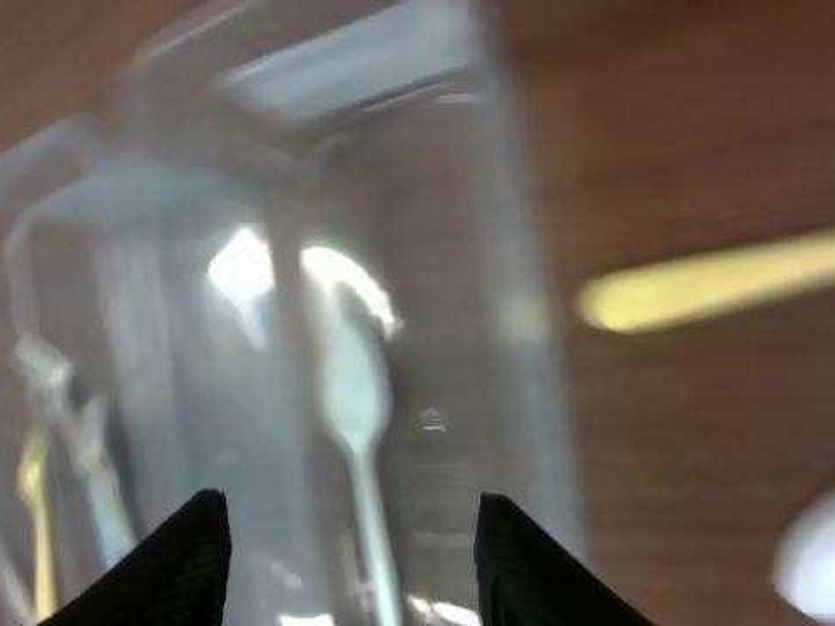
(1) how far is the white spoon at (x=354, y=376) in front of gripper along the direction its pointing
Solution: Approximately 6.6 inches.
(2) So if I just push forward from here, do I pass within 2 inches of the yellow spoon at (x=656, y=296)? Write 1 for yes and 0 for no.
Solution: 0
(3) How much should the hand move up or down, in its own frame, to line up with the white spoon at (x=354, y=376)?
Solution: 2.9 inches down.
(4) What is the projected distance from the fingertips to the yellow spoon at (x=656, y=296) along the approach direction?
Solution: 5.0 inches forward.
